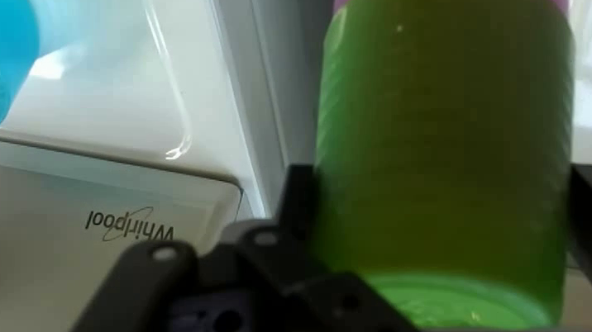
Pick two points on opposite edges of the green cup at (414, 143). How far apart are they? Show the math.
Actual size ≈ 6.3 cm
Endpoints: (317, 139), (568, 151)
Size in pixels = √((568 − 317)² + (151 − 139)²) = 251 px
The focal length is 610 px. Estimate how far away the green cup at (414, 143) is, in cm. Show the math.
Depth = focal length × actual size / size in pixels = 610 × 6.3 / 251 = 15.3 cm
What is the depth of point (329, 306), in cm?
9.2
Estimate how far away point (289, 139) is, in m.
0.418
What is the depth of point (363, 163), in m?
0.143
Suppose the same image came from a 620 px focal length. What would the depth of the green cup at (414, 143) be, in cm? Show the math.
Depth = focal length × actual size / size in pixels = 620 × 6.3 / 251 = 15.6 cm
